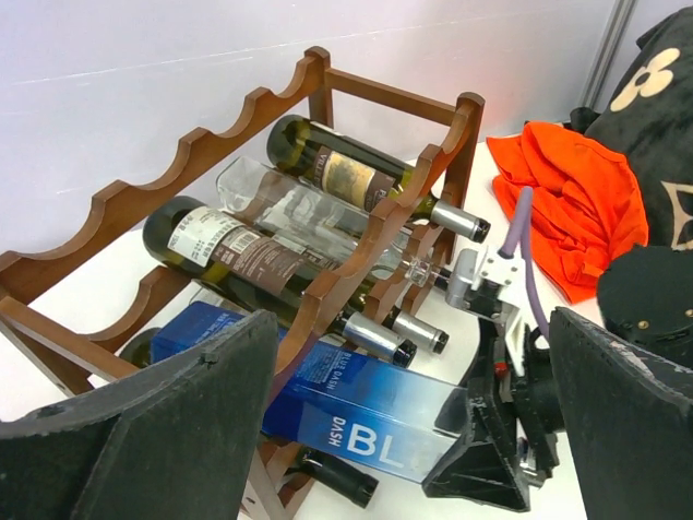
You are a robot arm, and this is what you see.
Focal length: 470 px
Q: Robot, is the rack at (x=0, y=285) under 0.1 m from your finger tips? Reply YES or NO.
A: NO.
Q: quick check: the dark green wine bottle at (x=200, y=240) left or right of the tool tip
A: Left.
